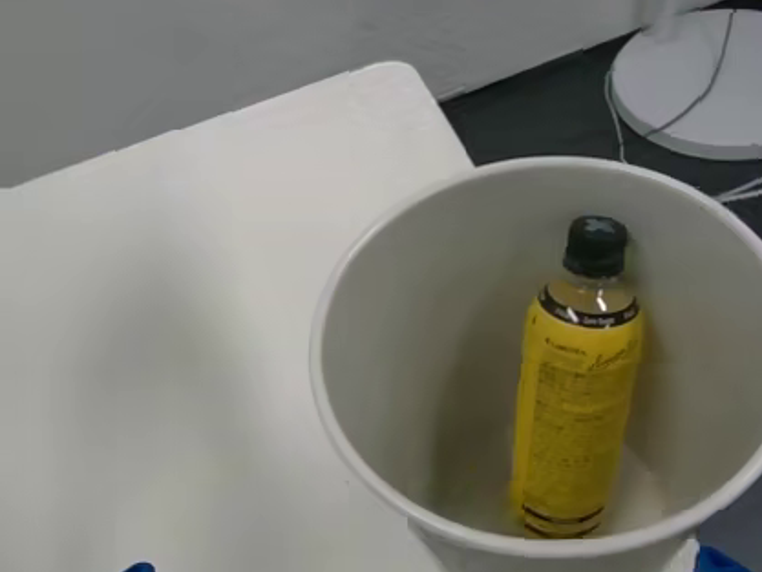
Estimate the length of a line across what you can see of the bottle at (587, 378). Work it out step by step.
Physical span ≈ 6.1 cm
Edges: (522, 371), (633, 383)
Span in pixels = √((633 − 522)² + (383 − 371)²) = 112 px
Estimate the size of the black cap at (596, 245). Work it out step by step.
Physical span ≈ 3.2 cm
Edges: (590, 277), (602, 216)
Span in pixels = √((602 − 590)² + (277 − 216)²) = 62 px
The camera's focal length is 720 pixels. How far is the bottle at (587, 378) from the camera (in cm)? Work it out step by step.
Depth = focal length × physical span ÷ span in pixels = 720 × 6.1 ÷ 112 = 39.2 cm
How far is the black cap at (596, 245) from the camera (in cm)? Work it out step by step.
Depth = focal length × physical span ÷ span in pixels = 720 × 3.2 ÷ 62 = 37.2 cm
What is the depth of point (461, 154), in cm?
71.7
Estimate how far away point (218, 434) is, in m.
0.575
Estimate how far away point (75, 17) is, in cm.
142.7
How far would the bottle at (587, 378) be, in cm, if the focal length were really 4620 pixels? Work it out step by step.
Depth = focal length × physical span ÷ span in pixels = 4620 × 6.1 ÷ 112 = 251.6 cm
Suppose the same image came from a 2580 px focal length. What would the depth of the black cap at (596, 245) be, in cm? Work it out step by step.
Depth = focal length × physical span ÷ span in pixels = 2580 × 3.2 ÷ 62 = 133.2 cm
